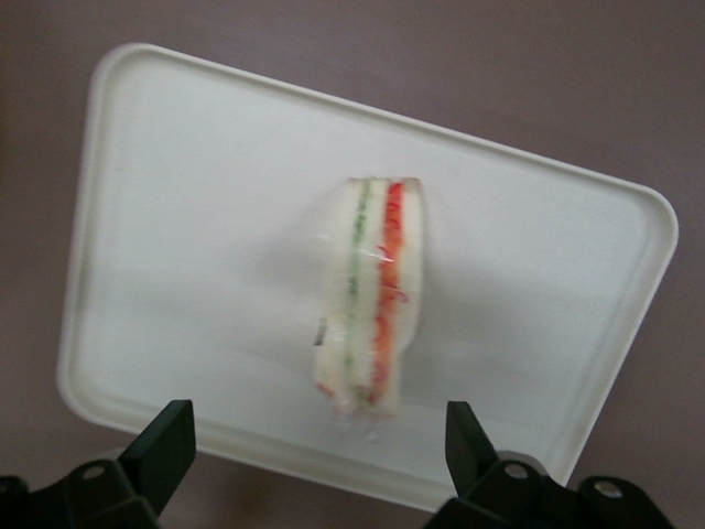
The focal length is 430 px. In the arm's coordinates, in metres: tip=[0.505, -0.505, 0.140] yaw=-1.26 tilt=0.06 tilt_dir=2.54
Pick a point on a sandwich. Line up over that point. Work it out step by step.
Sandwich: at (369, 298)
Where the gripper would land: (341, 325)
Gap right in the image ~ 0.017 m
Gap up in the image ~ 0.017 m
Image right, in the arm's axes = (cos(yaw), sin(yaw)) = (cos(-1.26), sin(-1.26)) = (0.306, -0.952)
Image up, in the arm's axes = (-sin(yaw), cos(yaw)) = (0.952, 0.306)
Move = gap right * image right + gap up * image up = 0.017 * (0.306, -0.952) + 0.017 * (0.952, 0.306) = (0.021, -0.011) m
Goal = tip + move = (0.505, -0.505) + (0.021, -0.011) = (0.526, -0.516) m
Distance to move = sqrt(0.021**2 + (-0.011)**2) = 0.024 m
Lined up to begin with (within 0.02 m)? 0.024 >= 0.02, so no
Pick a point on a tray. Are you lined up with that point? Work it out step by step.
Tray: at (188, 220)
Where the gripper would land: (341, 325)
Gap right in the image ~ -0.106 m
Gap up in the image ~ 0.060 m
Image right, in the arm's axes = (cos(yaw), sin(yaw)) = (cos(-1.26), sin(-1.26)) = (0.306, -0.952)
Image up, in the arm's axes = (-sin(yaw), cos(yaw)) = (0.952, 0.306)
Move = gap right * image right + gap up * image up = -0.106 * (0.306, -0.952) + 0.060 * (0.952, 0.306) = (0.025, 0.119) m
Goal = tip + move = (0.505, -0.505) + (0.025, 0.119) = (0.530, -0.386) m
Distance to move = sqrt(0.025**2 + 0.119**2) = 0.122 m
Lined up (within 0.02 m)? 0.122 >= 0.02, so no
